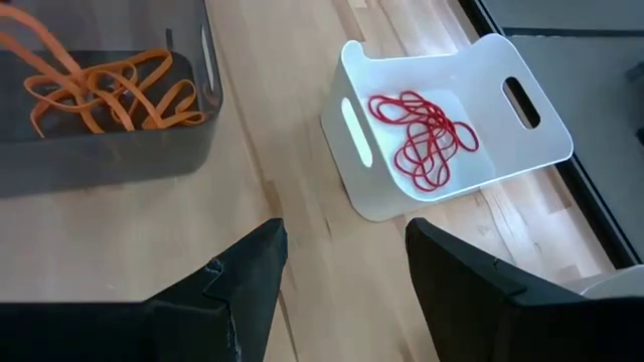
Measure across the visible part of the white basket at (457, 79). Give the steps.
Real span ~ 20.6 cm
Edges: (329, 143), (532, 75)
Span in pixels = sqrt((532 - 329)**2 + (143 - 75)**2) = 214 px
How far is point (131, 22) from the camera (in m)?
0.28
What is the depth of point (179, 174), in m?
0.26
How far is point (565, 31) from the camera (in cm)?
228.1
